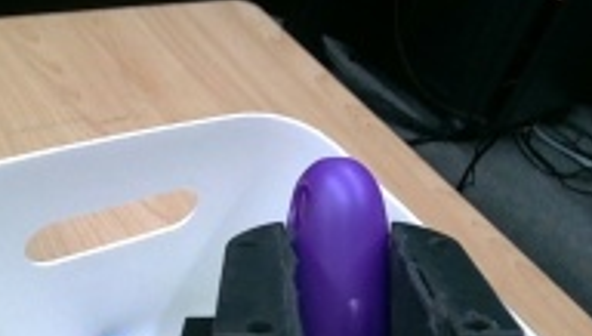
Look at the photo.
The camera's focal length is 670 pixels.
Measured from the camera, the bin at (1, 309) is 0.284m away.
Measured from the camera, the purple marker at (340, 315) is 0.097m away.
Measured from the camera, the surface at (501, 211) is 1.738m away.
Measured from the camera, the surface at (100, 23) is 0.623m away.
Measured from the camera, the surface at (491, 164) is 1.896m away.
Measured from the camera, the surface at (578, 115) is 2.240m away.
